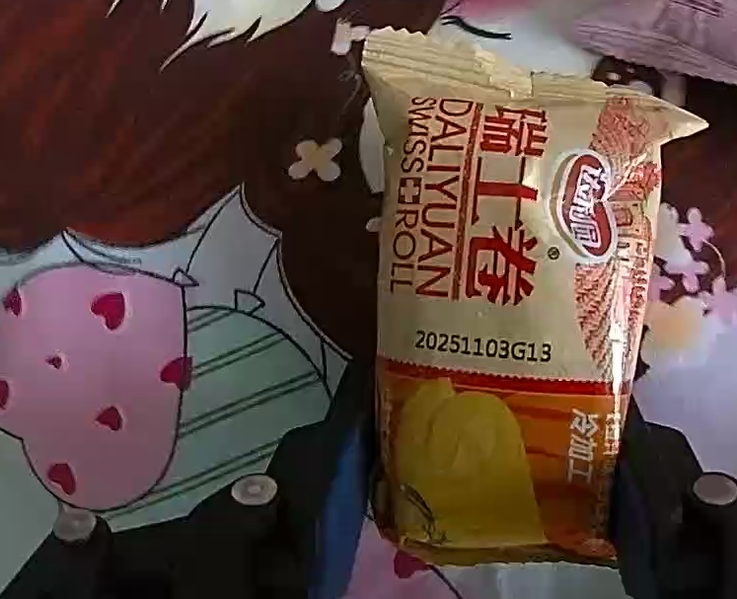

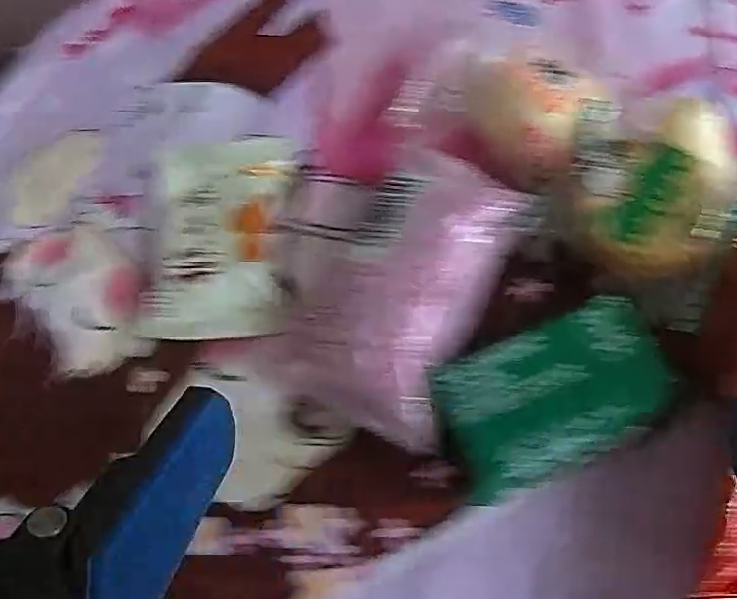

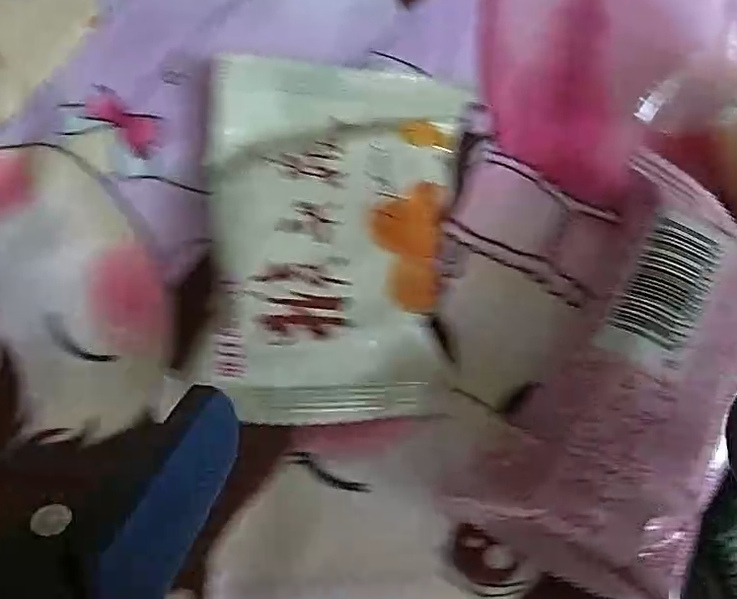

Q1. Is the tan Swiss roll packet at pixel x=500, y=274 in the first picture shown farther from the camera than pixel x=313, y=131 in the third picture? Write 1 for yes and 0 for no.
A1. 0

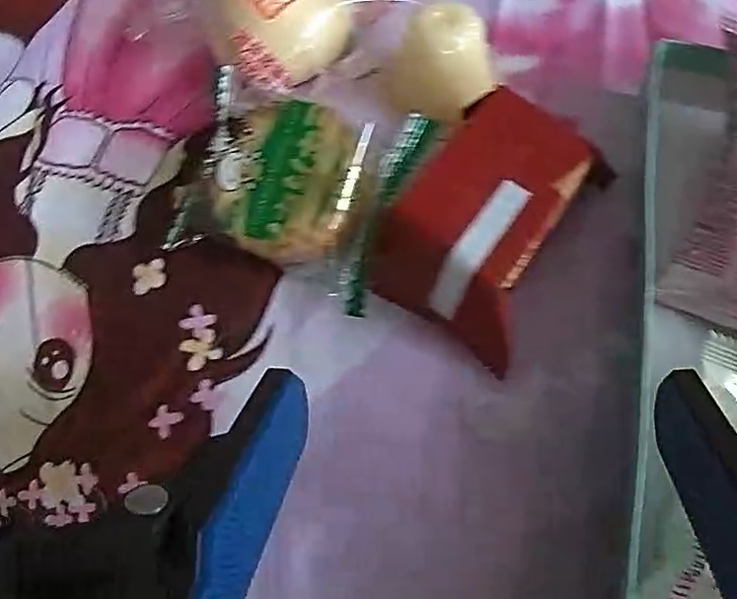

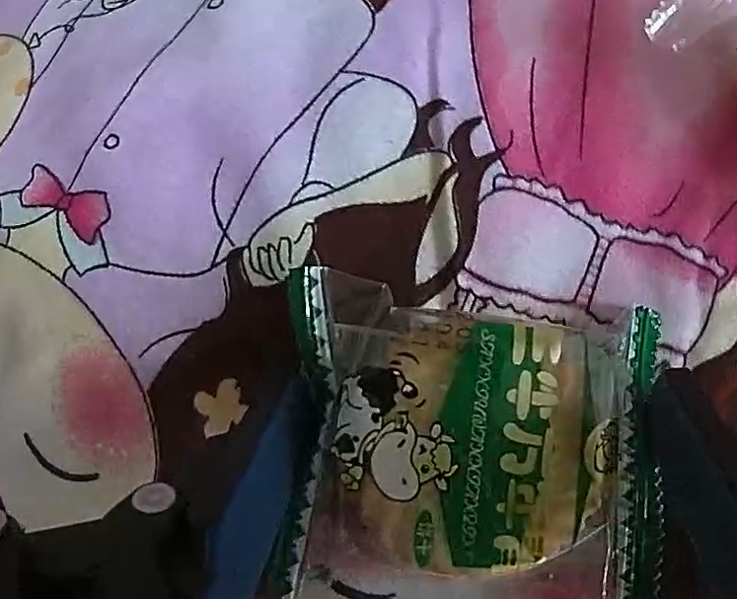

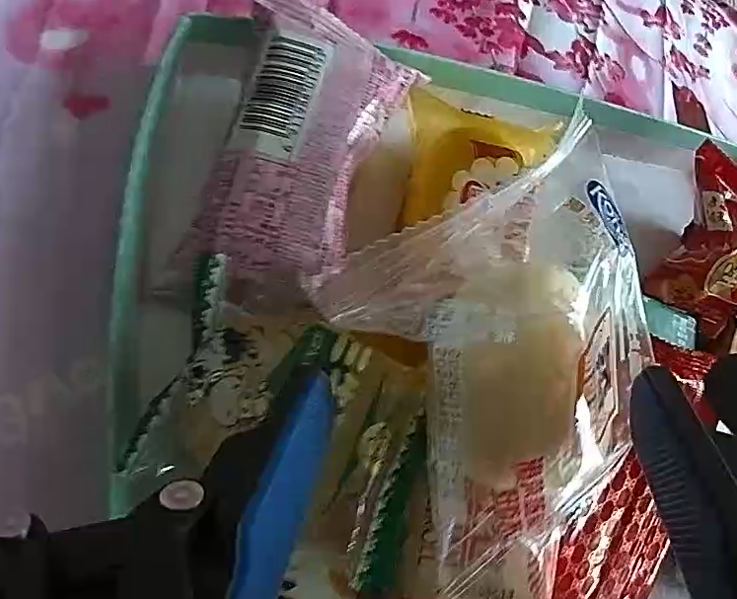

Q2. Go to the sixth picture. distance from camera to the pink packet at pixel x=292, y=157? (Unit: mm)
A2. 162 millimeters.

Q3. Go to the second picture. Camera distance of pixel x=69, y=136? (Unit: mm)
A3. 306 millimeters.

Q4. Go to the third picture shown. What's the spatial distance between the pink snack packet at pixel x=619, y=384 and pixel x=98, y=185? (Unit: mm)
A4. 136 millimeters.

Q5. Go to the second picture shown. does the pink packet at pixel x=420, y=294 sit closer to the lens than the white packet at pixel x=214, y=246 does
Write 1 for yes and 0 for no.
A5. 1

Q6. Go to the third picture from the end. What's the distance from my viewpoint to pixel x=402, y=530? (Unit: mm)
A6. 163 millimeters.

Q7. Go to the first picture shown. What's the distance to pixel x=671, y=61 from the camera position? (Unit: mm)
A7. 122 millimeters.

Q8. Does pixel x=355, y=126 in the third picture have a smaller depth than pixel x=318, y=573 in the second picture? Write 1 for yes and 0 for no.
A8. 1

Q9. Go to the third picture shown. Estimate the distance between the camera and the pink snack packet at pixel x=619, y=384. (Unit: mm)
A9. 119 millimeters.

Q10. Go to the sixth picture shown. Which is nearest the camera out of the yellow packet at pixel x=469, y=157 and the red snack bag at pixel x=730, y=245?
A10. The yellow packet.

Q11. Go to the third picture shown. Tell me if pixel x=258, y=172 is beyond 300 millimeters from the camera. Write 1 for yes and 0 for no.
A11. 0

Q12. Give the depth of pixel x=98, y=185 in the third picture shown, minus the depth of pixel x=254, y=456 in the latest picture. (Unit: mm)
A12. 54 millimeters.

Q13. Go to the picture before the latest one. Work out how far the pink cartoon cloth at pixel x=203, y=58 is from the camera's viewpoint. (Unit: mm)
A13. 134 millimeters.

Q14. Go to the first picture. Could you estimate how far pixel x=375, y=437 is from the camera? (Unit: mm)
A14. 105 millimeters.

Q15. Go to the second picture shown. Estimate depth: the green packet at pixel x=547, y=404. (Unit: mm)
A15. 171 millimeters.

